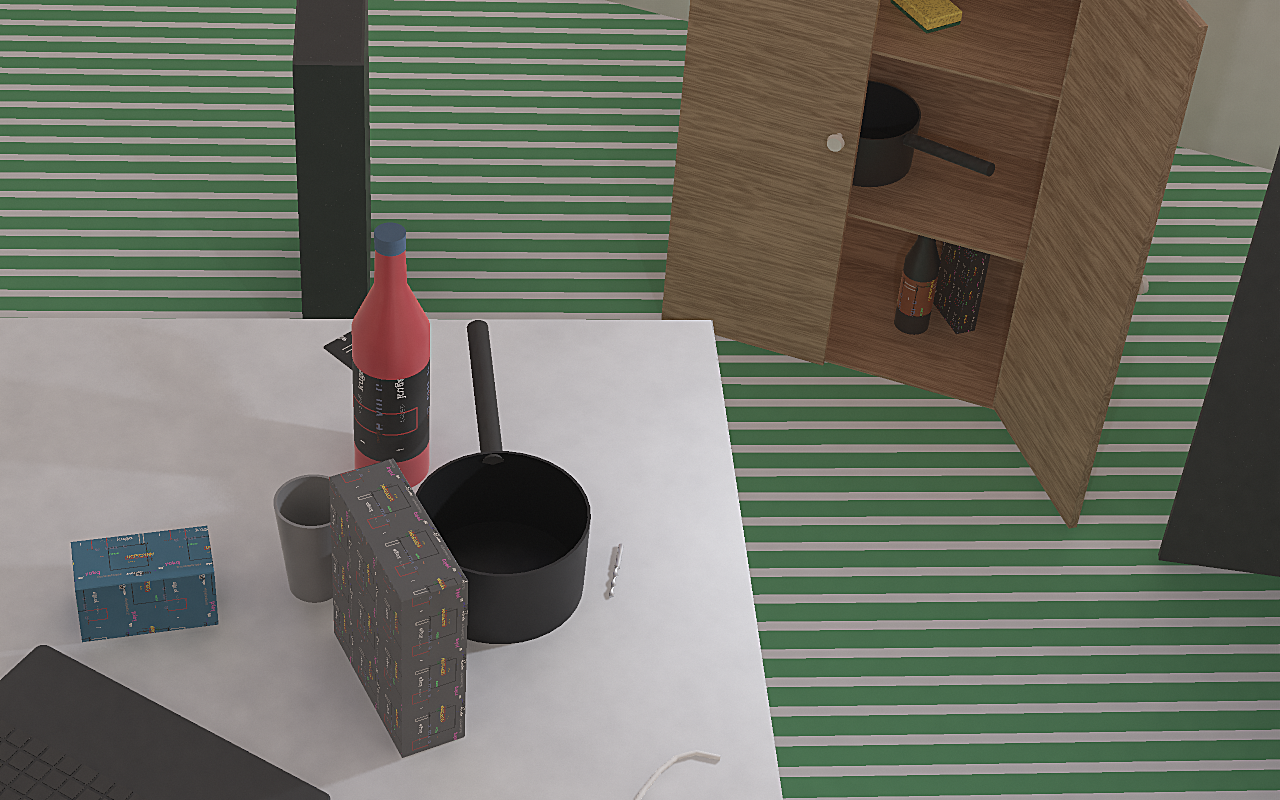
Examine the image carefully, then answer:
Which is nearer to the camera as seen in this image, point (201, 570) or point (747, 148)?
point (201, 570)

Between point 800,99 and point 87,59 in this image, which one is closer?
point 800,99

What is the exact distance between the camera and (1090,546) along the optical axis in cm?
369.1

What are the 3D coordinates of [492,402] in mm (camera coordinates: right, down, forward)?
(-146, 2, 2338)

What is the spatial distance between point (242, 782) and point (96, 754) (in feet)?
0.441

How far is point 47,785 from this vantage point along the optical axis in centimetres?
206.4

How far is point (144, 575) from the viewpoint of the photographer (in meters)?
2.178

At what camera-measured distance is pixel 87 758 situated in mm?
2090

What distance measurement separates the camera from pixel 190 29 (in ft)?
15.132

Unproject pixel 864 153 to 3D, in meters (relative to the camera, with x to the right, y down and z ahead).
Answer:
(0.360, -0.395, 3.786)

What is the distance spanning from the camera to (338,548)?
7.010 ft

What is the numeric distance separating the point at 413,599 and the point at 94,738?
342 mm

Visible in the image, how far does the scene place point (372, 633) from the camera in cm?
210.7

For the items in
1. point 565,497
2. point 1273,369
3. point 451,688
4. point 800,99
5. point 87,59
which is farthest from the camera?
point 87,59

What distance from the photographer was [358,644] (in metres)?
2.163

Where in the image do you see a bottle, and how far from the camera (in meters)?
[391,365], 2.273 meters

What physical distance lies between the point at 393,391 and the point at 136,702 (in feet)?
1.274

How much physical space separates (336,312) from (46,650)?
1.714m
